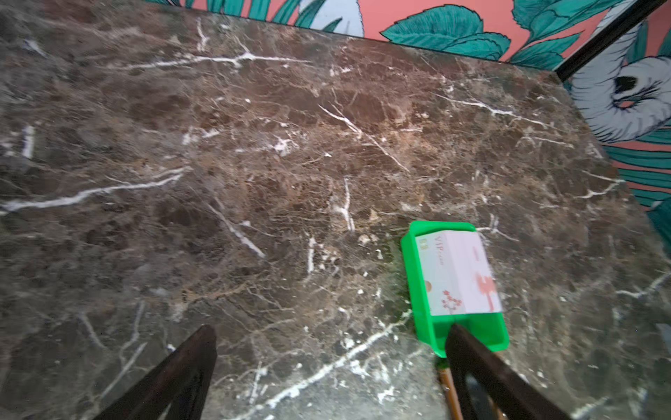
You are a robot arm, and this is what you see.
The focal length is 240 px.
**distance left right from fingers to the bright green tray seen at (489, 329), in m?**
right by 0.185

**Could you work out how far sideways the hand needs to shift to line up with the cards seen at (455, 272), in m?**
right by 0.145

**Work out how far the cards seen at (455, 272) is from the camera's viewpoint. (Unit: m) Leave out the unit.**
0.262

**How far in front of the tool tip does the bright green tray seen at (489, 329) sit along the tool axis, ignoring sideways offset, in m? Leave out the unit.**
0.114

